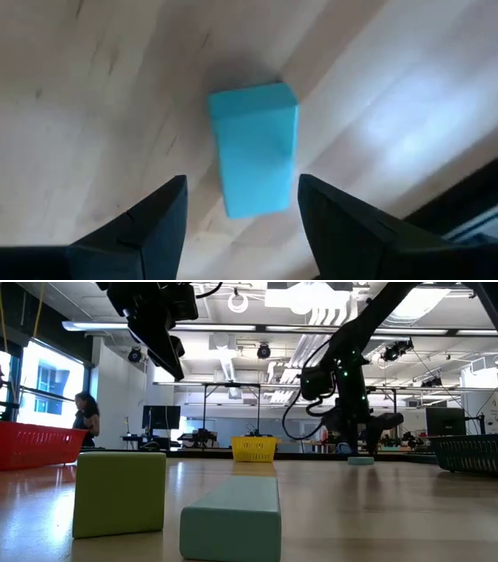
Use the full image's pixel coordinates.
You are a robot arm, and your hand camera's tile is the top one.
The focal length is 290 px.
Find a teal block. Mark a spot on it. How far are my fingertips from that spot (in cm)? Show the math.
Where the fingertips would meet: pixel (247, 187), depth ≈ 10.9 cm
Teal block: pixel (253, 148), depth ≈ 10.5 cm
Forward = object depth − fingertip depth = 10.5 − 10.9 = -0.4 cm
Right of the fingertips ≈ 0.2 cm
Down from the fingertips ≈ -1.5 cm
Straight-line distance = √(forward² + right² + down²) = √((-0.4)² + 0.2² + (-1.5)²) = 1.6 cm
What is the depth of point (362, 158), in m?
0.147
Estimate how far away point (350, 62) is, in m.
0.107
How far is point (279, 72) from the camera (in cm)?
10.6
